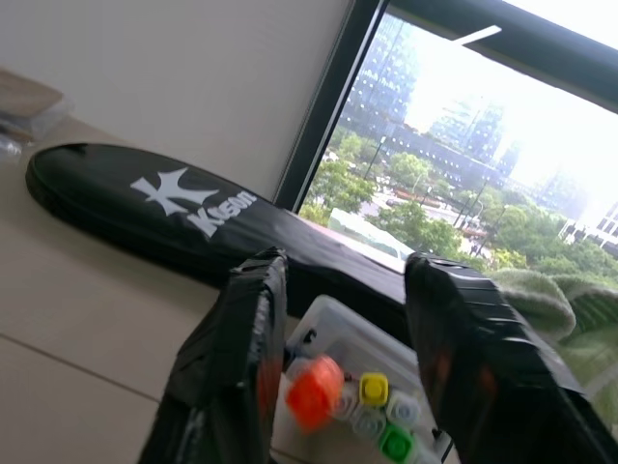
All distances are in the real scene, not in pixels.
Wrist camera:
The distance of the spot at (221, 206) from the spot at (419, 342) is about 303 mm.
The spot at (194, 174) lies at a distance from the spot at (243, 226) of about 111 mm.
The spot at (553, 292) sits 289 mm from the camera.
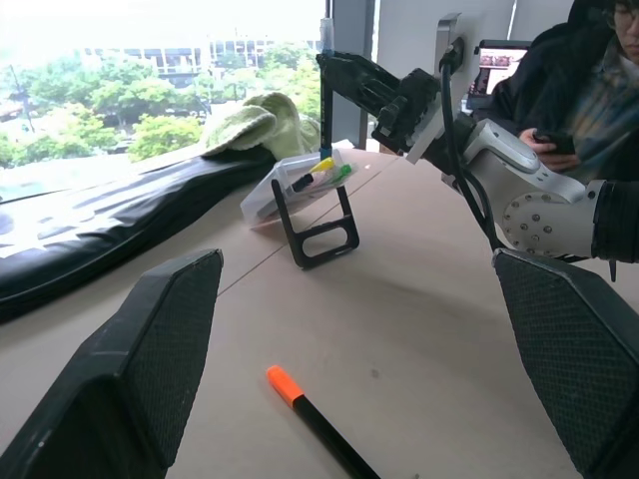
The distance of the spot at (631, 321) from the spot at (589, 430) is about 20 mm.
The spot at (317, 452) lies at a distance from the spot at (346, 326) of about 108 mm.
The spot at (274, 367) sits 266 mm from the camera.
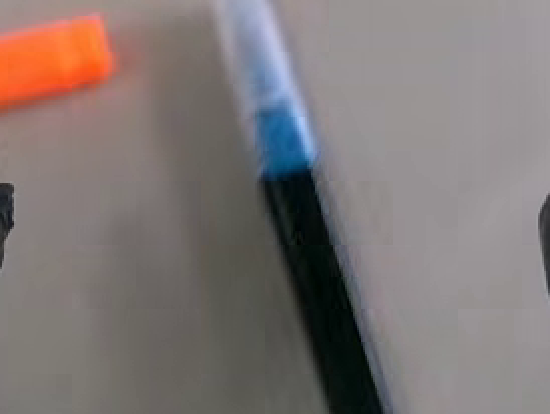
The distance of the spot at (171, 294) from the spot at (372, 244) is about 35 mm.
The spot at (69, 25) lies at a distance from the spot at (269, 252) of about 57 mm.
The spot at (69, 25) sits 144 mm from the camera.
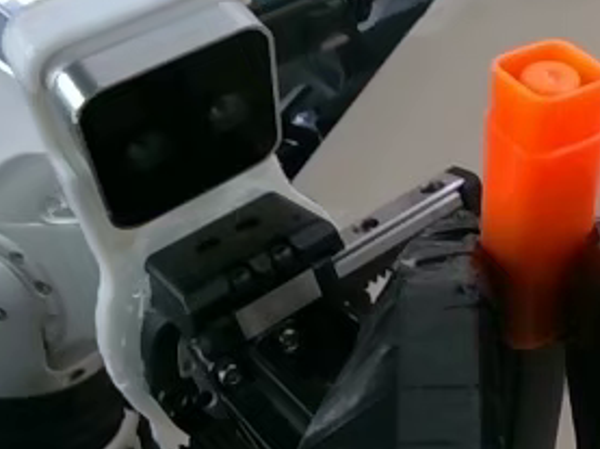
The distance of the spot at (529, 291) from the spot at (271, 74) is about 108 mm.
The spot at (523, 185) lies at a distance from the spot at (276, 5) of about 130 mm.
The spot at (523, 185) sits 81 mm from the camera.
